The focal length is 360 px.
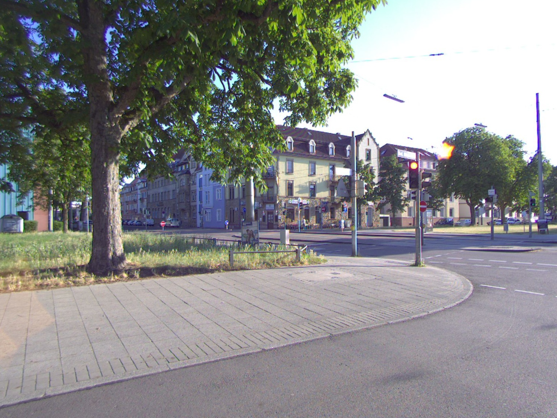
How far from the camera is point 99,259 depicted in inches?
295

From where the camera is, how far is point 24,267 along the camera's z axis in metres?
7.26

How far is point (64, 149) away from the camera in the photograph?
1187 cm

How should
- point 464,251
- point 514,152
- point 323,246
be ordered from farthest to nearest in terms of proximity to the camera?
point 514,152
point 323,246
point 464,251

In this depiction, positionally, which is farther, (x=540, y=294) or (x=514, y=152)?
(x=514, y=152)

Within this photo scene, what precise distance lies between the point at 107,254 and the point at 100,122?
272cm

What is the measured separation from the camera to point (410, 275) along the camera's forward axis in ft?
27.8

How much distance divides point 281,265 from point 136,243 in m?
8.32

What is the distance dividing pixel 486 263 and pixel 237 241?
8.37 meters

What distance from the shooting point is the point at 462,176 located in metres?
58.9

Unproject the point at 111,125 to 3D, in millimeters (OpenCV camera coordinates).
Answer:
(-3604, -1744, 7623)

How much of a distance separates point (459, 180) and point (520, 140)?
64.1ft

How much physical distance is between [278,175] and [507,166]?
118 feet

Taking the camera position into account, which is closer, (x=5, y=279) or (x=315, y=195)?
(x=5, y=279)

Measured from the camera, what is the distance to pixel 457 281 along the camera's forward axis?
26.3 feet

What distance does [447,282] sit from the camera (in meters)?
7.77

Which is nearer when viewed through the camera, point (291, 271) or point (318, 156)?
point (291, 271)

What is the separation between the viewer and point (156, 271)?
7.81 m

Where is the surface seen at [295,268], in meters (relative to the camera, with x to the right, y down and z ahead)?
(0.41, 1.38, 8.61)

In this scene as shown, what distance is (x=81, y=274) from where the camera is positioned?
23.2ft

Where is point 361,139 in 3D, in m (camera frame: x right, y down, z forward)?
(15.26, -12.31, 66.17)

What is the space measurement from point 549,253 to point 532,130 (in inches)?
901

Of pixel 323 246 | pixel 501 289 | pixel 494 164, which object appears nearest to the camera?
pixel 501 289
